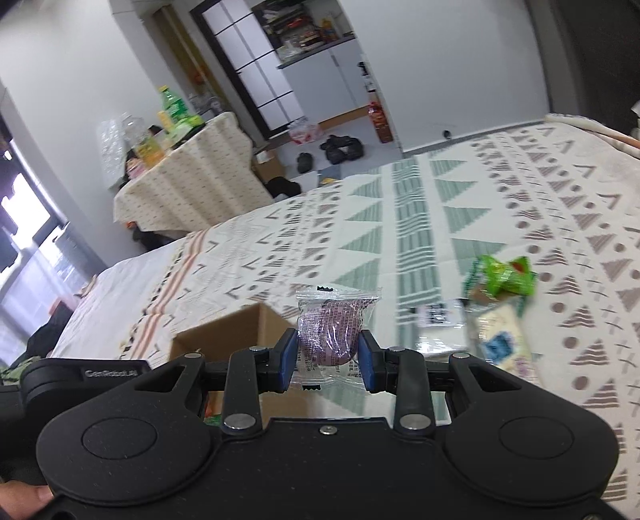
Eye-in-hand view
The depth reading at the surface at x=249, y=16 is 218.9 cm.
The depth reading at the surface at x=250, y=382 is 7.3 cm.
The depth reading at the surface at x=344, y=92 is 231.1 cm.
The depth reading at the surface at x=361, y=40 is 115.5 cm.
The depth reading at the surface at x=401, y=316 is 33.5 cm.
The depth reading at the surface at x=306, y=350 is 12.4 cm.
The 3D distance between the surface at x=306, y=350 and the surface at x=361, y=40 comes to 153.5 cm.
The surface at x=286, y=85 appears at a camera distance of 272.8 cm.
